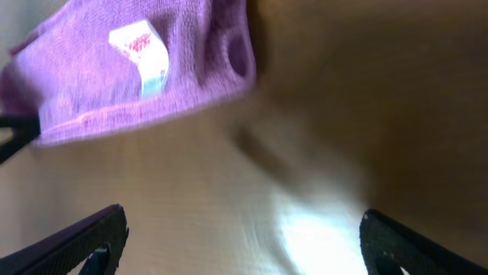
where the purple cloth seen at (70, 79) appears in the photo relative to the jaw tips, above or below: above
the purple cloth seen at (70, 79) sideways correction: left by 5in
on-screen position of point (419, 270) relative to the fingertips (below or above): below
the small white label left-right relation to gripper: left
